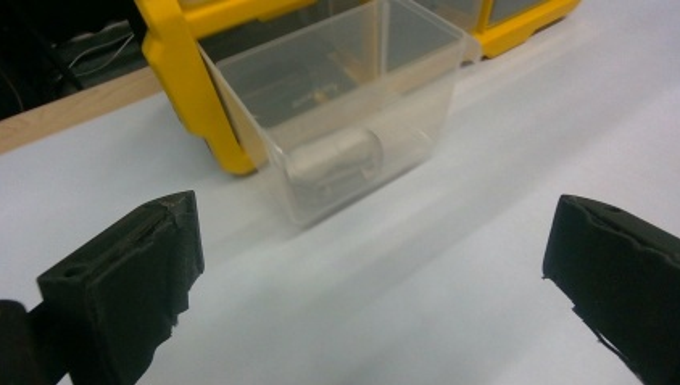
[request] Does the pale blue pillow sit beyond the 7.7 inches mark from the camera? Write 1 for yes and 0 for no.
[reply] I can't spot any pale blue pillow.
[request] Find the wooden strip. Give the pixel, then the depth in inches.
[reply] (70, 113), 14.3 inches
